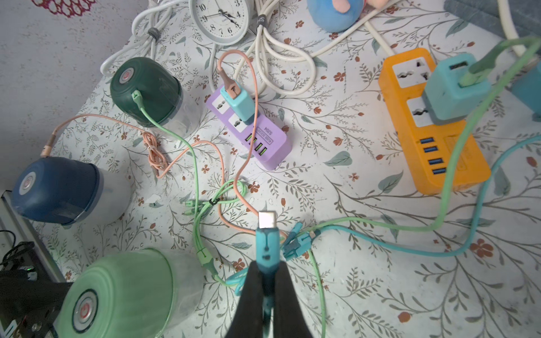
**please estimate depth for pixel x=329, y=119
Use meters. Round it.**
0.27 m

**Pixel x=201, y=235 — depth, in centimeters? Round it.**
27 cm

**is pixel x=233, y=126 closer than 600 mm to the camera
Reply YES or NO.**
YES

